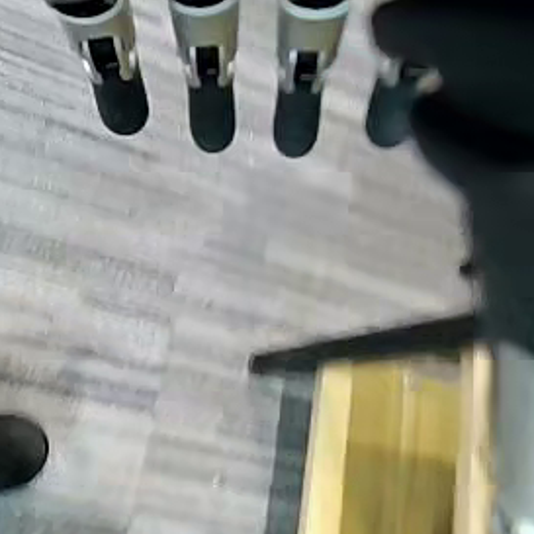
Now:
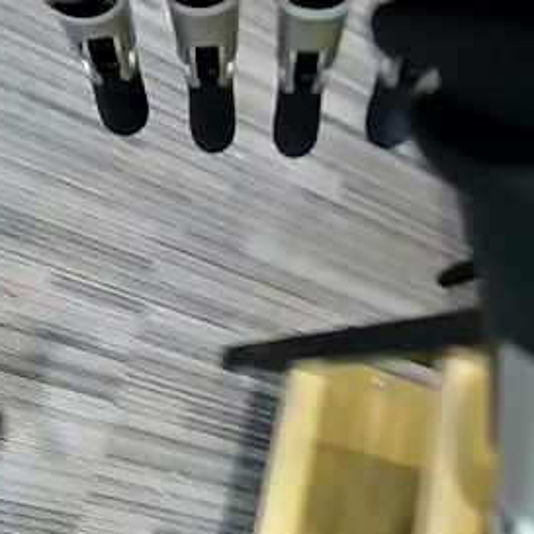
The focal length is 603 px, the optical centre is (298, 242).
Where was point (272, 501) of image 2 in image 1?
[313, 504]
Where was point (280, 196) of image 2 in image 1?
[294, 199]
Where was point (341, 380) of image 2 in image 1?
[371, 380]
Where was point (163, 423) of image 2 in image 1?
[202, 431]
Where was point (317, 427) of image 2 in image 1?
[351, 428]
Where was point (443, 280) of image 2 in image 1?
[462, 276]
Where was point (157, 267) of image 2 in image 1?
[183, 278]
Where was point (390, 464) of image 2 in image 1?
[426, 462]
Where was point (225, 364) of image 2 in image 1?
[257, 371]
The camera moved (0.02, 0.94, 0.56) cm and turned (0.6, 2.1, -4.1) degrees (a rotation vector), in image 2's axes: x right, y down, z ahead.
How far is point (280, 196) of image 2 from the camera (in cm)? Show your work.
In image 1: (294, 199)
Lens distortion: small
With the camera's turn undone = (294, 199) rotated by (-0.6, -2.1, 4.1) degrees = (275, 204)
Disparity in y = 204 − 196 = 8 px, too small to triangulate
Estimated depth ≈ 68.3 cm
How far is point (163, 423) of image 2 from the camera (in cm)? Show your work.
In image 1: (202, 431)
Lens distortion: small
With the camera's turn undone = (202, 431) rotated by (-0.6, -2.1, 4.1) degrees = (165, 431)
Disparity in y = 431 − 423 = 8 px, too small to triangulate
Estimated depth ≈ 57.4 cm
